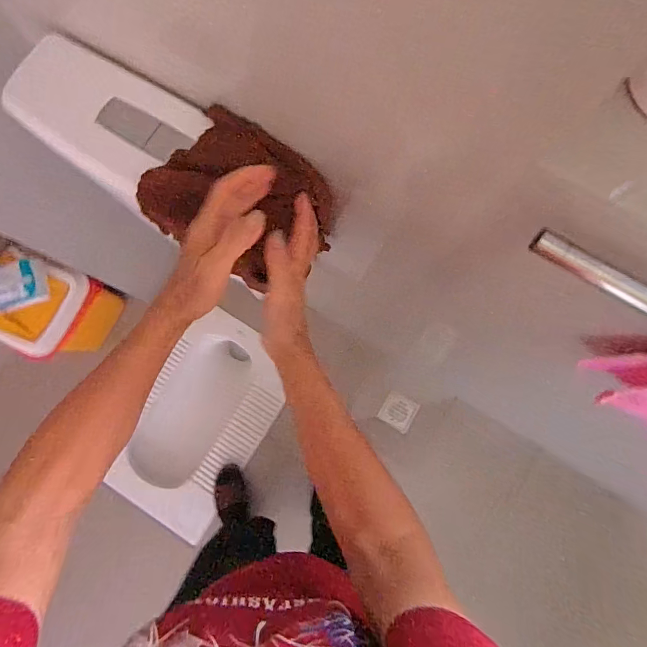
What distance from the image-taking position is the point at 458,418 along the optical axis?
1.26 metres

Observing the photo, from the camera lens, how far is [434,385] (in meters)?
1.30

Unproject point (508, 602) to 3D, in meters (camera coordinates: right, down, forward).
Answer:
(0.445, 0.666, 1.096)

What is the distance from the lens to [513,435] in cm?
113.7

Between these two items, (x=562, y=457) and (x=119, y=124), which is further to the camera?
(x=562, y=457)

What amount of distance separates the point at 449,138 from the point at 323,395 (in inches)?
21.20

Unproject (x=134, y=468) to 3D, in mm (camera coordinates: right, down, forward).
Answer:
(-552, 417, 1255)

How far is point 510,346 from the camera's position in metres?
1.10

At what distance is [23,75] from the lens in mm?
431

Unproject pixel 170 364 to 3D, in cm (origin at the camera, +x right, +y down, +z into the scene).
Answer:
(-46.6, 12.0, 128.9)

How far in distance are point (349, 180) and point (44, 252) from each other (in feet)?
2.24

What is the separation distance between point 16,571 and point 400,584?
267 mm

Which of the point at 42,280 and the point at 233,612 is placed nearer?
the point at 233,612

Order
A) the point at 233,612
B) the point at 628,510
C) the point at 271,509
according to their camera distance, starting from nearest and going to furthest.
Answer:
the point at 233,612, the point at 628,510, the point at 271,509

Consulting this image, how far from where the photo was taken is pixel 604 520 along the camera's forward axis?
93.7 centimetres

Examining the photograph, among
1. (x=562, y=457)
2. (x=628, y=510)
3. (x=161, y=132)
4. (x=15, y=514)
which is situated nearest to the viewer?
(x=15, y=514)

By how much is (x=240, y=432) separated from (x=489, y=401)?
721mm

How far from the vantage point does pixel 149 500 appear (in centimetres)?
123.6

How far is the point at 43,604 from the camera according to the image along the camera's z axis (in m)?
0.29

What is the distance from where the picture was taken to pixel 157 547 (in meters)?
1.20

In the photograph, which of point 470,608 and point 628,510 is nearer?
point 628,510

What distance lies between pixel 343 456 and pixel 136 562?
1.09 m

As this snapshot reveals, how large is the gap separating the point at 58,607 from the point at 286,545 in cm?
58.7
